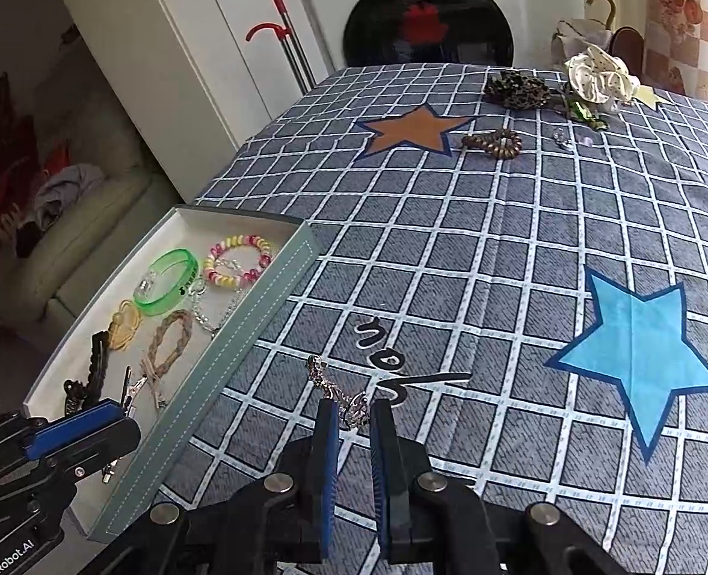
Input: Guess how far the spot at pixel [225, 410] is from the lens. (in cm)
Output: Approximately 23.3 cm.
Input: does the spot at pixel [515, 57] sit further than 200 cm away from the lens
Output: No
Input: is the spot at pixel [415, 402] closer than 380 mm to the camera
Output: Yes
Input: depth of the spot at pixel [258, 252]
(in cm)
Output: Roughly 32.6 cm from the viewpoint.
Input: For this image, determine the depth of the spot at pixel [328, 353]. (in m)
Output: About 0.241 m.
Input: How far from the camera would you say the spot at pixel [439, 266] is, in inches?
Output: I'd estimate 10.4 in.
